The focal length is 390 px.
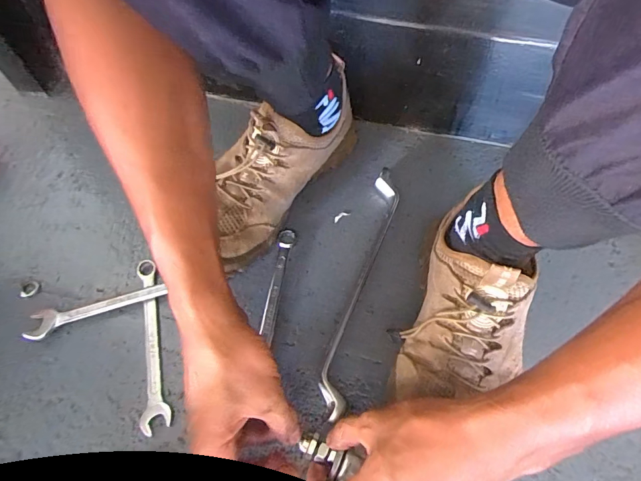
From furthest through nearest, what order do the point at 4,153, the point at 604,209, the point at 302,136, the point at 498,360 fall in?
1. the point at 4,153
2. the point at 302,136
3. the point at 498,360
4. the point at 604,209

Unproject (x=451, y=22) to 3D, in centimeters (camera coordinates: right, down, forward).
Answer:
(13.9, -23.1, 41.4)

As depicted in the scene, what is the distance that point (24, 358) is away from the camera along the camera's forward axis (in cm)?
38.3

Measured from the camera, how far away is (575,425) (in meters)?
0.21

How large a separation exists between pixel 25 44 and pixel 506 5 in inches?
23.11

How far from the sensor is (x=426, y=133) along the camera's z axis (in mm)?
533

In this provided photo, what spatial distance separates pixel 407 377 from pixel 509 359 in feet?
0.30

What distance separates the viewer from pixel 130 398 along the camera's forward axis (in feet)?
1.22

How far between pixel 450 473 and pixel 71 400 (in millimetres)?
343

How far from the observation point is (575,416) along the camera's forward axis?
8.11 inches

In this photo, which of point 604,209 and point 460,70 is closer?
point 604,209

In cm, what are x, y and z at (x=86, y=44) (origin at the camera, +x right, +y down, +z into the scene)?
(-14.8, -12.3, 24.6)

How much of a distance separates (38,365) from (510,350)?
44.3 cm

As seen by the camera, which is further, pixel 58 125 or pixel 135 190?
pixel 58 125

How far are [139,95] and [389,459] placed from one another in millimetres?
290

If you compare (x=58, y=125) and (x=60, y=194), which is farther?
(x=58, y=125)

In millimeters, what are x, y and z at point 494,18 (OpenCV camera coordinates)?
(177, -225, 397)

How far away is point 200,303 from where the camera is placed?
0.28 m

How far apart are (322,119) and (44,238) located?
34.8 centimetres

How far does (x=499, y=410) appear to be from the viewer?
226 millimetres

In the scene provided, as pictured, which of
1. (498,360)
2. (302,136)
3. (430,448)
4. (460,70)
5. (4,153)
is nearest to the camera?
(430,448)

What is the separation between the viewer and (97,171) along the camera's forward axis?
19.45 inches

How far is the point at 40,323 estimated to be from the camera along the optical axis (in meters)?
0.40
